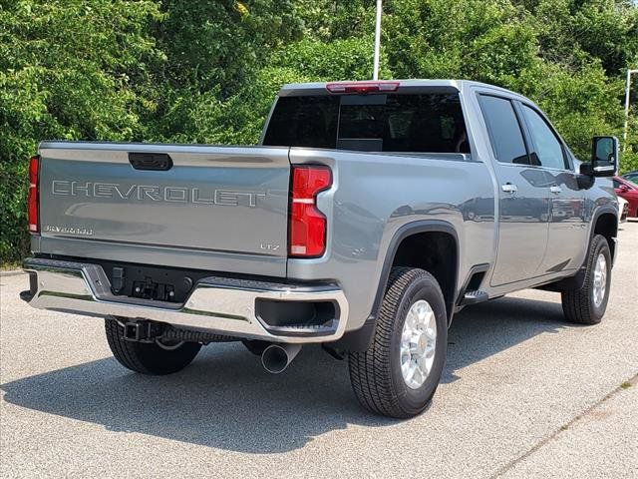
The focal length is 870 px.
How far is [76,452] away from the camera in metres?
4.41

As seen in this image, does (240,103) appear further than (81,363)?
Yes

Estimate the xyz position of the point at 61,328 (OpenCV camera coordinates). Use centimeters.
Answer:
(-220, 76, 746)

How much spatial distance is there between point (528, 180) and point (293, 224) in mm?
2844

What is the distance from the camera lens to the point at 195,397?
5.44 metres

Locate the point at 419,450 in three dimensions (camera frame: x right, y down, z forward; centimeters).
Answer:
(52, 109, 450)

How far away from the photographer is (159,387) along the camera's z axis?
5648 millimetres

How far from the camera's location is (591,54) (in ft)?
152

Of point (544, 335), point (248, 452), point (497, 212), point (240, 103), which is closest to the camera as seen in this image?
point (248, 452)

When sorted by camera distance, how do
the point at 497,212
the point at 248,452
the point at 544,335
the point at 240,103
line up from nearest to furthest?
the point at 248,452 → the point at 497,212 → the point at 544,335 → the point at 240,103

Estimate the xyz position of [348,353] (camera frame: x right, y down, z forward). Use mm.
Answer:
(158, 615, 4703)

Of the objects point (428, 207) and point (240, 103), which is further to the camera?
point (240, 103)

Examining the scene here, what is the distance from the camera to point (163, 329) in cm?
474

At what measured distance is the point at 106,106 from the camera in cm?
1164

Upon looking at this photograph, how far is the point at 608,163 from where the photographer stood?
735 centimetres

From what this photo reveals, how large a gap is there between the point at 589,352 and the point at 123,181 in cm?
406

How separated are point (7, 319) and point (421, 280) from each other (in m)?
4.46

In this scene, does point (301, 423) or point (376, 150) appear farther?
point (376, 150)

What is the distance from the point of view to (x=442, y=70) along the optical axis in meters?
24.8

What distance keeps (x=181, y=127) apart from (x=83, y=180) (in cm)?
960

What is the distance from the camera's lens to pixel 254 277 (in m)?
4.27

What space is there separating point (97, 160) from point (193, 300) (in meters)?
1.03

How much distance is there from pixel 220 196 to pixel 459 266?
177cm
